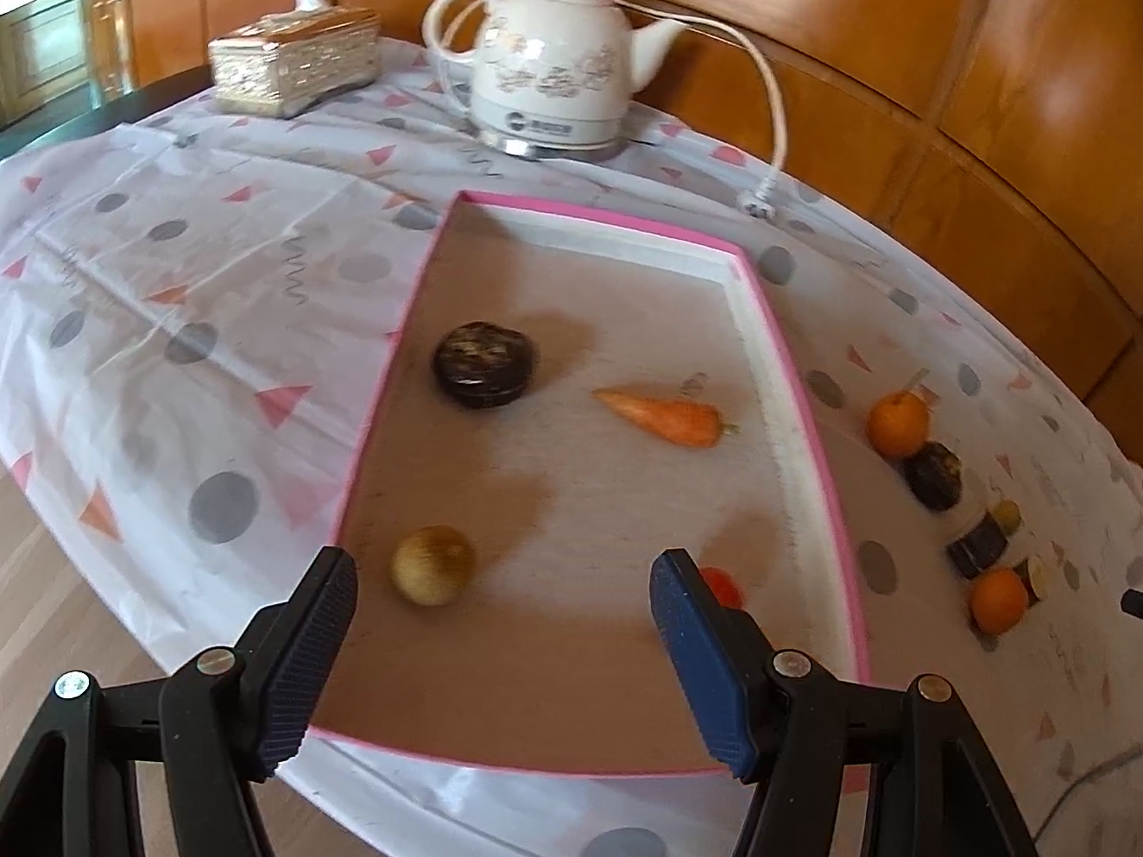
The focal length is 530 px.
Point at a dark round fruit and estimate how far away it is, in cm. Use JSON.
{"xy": [484, 363], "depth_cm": 22.1}
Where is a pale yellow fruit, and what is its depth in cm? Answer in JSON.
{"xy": [431, 566], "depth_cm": 16.0}
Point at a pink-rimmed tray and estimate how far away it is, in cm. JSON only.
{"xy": [546, 667], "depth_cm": 16.4}
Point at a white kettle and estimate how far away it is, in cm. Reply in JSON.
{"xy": [556, 59], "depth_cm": 36.3}
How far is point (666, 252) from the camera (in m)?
0.322
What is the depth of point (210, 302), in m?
0.262
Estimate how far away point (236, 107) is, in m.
0.460
